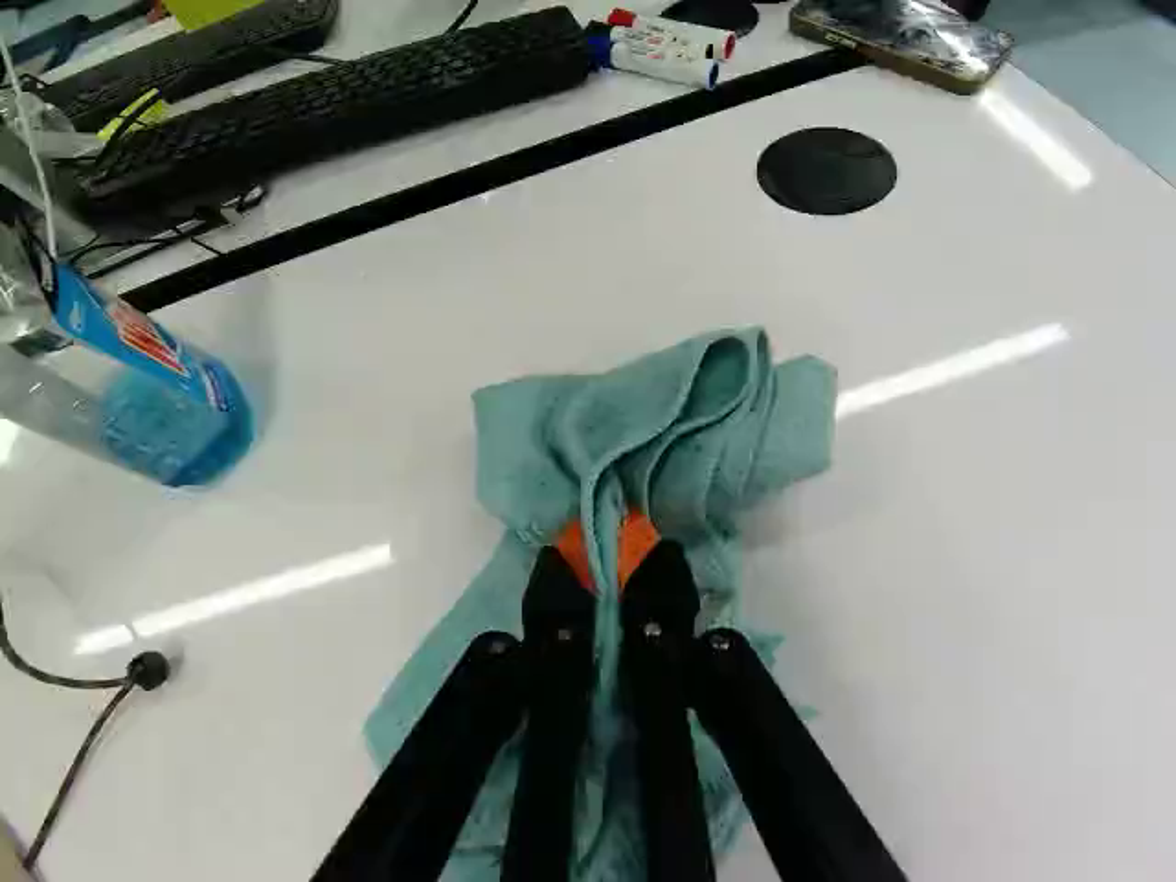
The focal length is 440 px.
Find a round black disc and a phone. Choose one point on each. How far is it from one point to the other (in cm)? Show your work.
Round black disc: pixel (818, 169), depth: about 29.8 cm
Phone: pixel (915, 37), depth: about 32.6 cm
Gap in the image plane: about 15.8 cm
Depth gap = 32.6 - 29.8 = 2.8 cm
Total distance = sqrt(gap in the image plane^2 + depth gap^2) = sqrt(15.8^2 + 2.8^2) = 16.0 cm
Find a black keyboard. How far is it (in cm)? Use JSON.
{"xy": [190, 63], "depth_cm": 45.7}
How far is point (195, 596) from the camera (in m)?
0.231
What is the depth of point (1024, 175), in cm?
27.6
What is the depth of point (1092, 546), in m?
0.187
